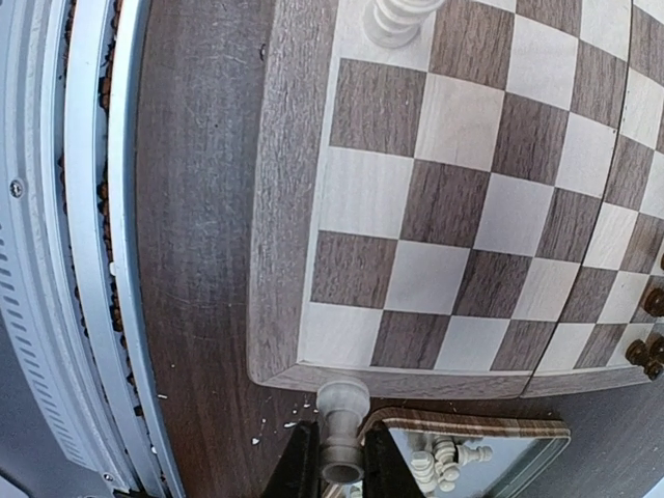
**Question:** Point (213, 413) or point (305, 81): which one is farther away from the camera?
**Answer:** Point (213, 413)

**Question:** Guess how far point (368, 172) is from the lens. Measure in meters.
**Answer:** 0.120 meters

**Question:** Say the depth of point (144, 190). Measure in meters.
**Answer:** 0.146 meters

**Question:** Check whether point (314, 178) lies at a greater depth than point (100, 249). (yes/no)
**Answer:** No

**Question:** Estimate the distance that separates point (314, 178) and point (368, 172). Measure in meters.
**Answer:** 0.019 meters

